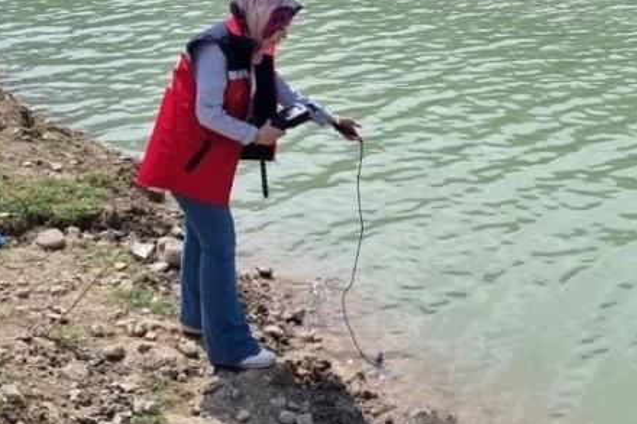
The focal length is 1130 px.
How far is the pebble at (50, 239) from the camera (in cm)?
777.3
